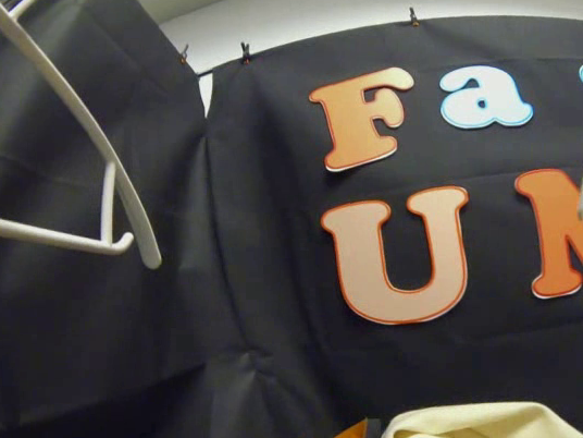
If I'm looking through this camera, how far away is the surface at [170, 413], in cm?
63.2 centimetres
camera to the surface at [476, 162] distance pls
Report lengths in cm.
68.2 centimetres
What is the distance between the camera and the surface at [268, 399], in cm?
76.5 centimetres
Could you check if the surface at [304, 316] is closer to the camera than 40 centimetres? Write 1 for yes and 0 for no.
0
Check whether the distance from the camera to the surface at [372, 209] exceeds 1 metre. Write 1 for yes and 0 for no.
0
